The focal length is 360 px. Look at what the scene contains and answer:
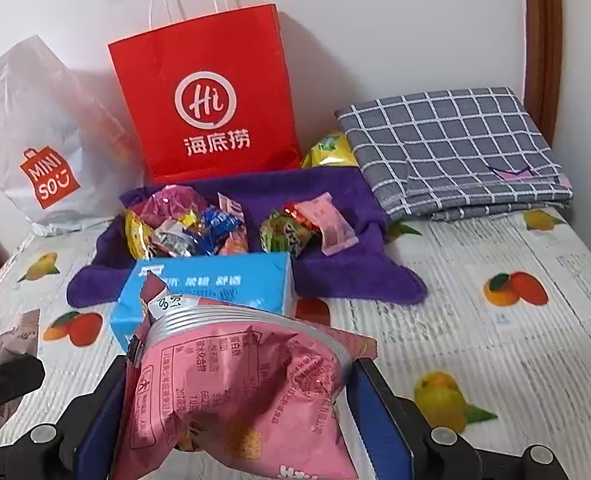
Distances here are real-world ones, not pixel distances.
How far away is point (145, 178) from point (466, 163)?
1.614 ft

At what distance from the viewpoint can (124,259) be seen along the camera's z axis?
426 mm

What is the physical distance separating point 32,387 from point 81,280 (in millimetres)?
266

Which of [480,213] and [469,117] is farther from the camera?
[469,117]

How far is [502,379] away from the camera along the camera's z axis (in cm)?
25.3

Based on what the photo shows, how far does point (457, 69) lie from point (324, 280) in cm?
46.4

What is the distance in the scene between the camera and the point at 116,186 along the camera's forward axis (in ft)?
1.650

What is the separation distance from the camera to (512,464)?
0.209ft

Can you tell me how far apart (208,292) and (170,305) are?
0.192 m

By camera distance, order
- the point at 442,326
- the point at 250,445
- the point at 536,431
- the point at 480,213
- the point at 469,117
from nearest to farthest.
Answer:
the point at 250,445, the point at 536,431, the point at 442,326, the point at 480,213, the point at 469,117

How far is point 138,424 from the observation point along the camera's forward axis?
0.259 feet

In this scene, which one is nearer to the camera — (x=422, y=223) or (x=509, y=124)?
(x=422, y=223)

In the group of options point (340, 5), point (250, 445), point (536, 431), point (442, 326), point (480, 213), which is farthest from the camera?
point (340, 5)

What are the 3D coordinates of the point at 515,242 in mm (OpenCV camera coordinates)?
(275, -3, 392)

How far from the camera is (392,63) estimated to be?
0.534 metres

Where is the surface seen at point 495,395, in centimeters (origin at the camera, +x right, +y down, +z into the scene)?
(16.6, 11.9, 24.2)

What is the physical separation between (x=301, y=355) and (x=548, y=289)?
360 mm

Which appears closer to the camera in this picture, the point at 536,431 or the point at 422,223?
the point at 536,431

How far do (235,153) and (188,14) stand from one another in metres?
0.242

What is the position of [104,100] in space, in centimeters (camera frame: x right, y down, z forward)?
(-31.9, -24.9, 53.0)

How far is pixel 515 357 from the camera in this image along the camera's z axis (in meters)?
0.268

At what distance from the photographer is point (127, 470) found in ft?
0.238

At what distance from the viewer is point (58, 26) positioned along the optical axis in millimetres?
436
